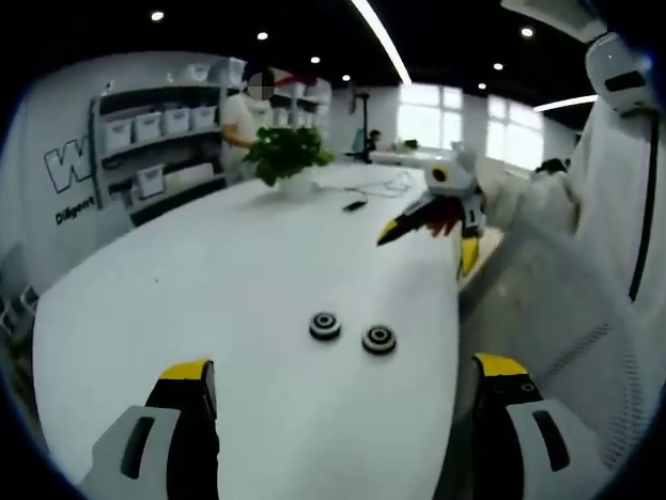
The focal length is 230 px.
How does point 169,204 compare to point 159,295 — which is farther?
point 169,204

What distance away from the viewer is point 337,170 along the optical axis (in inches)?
60.65

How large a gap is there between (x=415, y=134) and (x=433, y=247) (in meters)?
4.36

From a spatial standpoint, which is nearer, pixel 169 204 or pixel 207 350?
pixel 207 350

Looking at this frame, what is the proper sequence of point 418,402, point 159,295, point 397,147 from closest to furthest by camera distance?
point 418,402, point 159,295, point 397,147

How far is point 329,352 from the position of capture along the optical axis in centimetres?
26.8

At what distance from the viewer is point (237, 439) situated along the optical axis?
0.16 metres

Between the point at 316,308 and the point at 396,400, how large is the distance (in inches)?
7.23

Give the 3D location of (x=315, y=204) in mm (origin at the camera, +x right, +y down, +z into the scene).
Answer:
(-62, -165, 813)

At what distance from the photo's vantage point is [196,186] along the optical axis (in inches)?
87.85

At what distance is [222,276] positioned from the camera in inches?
16.54

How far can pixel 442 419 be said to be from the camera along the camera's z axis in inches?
6.75

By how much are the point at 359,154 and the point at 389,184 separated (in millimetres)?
1072

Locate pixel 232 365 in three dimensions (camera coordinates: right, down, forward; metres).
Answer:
(-0.129, 0.146, 0.242)

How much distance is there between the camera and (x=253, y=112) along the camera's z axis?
141.2 centimetres

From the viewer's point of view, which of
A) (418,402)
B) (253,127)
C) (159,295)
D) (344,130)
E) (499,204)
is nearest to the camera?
(418,402)

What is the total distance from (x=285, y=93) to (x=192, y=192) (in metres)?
2.01

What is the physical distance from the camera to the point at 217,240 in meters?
0.57

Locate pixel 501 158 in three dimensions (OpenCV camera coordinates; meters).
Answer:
(3.422, -1.906, 3.425)

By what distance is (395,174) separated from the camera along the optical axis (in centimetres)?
141.9

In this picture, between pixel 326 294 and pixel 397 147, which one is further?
pixel 397 147

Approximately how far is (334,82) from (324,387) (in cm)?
520.6

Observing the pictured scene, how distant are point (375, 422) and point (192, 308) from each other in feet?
1.09
